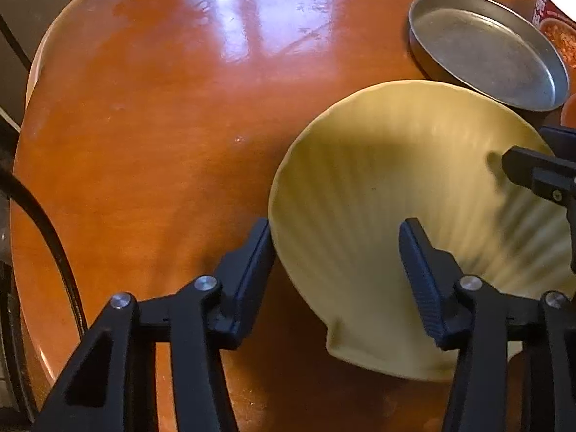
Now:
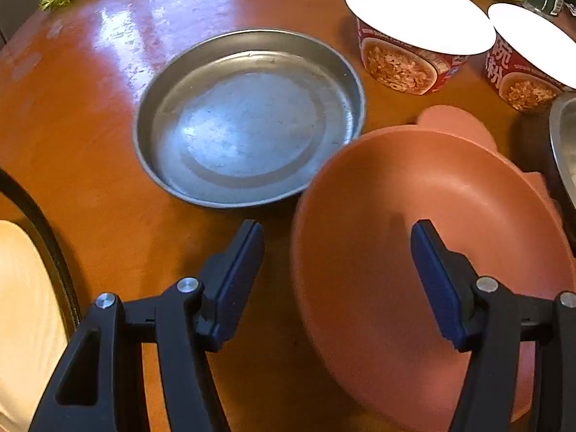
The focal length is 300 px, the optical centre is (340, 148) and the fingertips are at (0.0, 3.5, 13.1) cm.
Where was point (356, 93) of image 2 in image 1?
[557, 64]
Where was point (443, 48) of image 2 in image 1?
out of view
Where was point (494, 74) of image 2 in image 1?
out of view
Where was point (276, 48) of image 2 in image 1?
[490, 15]
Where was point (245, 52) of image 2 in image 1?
[464, 9]
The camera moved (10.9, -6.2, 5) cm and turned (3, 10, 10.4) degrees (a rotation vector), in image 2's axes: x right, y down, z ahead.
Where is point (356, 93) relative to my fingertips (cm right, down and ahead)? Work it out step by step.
In image 1: (557, 64)
Lens distortion: too large to triangulate
Depth ≈ 18.1 cm
Right of the camera = (x − centre x) × depth / focal length = (356 − 340) × 18.1 / 300 = 1.0 cm
Down from the camera = (y − centre y) × depth / focal length = (93 − 148) × 18.1 / 300 = -3.3 cm
From the fingertips = (right, down, depth) − fingertips = (1.0, -3.3, 18.1) − (0.0, 3.5, 13.1) = (1.0, -6.8, 5.0) cm
Between the fingers? no
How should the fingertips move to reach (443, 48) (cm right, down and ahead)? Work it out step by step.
In image 1: out of view, so can't triangulate
Depth ≈ 16.0 cm
Right of the camera ≈ 6.0 cm
Down from the camera ≈ -5.8 cm
From the fingertips = (right, down, depth) − fingertips = (6.0, -5.8, 16.0) − (0.0, 3.5, 13.1) = (6.0, -9.3, 2.9) cm
Between the fingers? no
